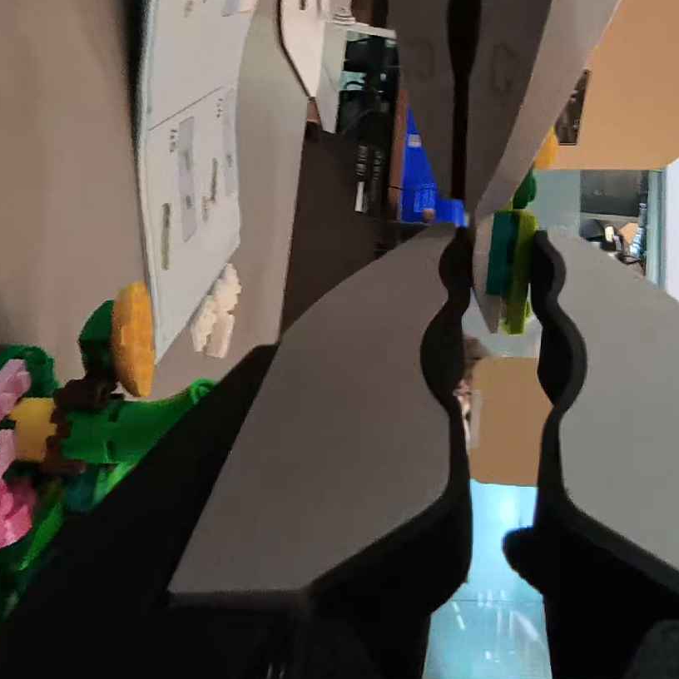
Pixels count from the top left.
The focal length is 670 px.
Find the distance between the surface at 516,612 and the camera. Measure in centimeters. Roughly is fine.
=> 387
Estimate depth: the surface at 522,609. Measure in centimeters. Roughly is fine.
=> 387
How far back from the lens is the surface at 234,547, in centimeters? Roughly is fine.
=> 8
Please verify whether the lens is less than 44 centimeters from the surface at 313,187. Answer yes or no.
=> no
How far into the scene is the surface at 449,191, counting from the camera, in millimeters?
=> 122
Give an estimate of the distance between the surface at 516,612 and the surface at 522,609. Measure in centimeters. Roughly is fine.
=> 4
